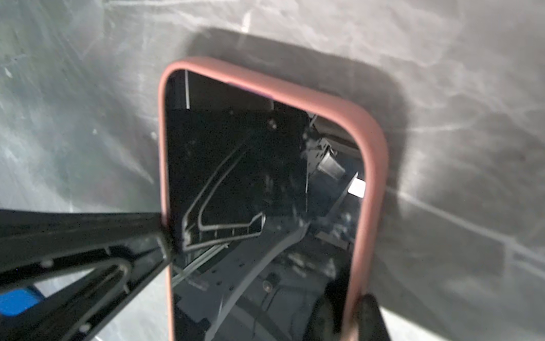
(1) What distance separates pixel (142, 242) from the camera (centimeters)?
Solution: Approx. 13.1 centimeters.
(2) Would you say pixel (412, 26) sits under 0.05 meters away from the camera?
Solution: No.
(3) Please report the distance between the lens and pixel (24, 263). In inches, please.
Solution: Approx. 4.5 inches.
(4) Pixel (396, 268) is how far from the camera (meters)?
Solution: Approx. 0.096 meters.
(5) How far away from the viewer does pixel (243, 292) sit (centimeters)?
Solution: Approx. 12.2 centimeters.
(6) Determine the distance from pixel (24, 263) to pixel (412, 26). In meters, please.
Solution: Approx. 0.119 meters.
